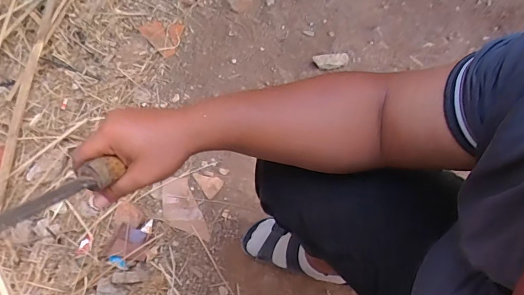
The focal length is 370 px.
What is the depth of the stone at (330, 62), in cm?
104.9
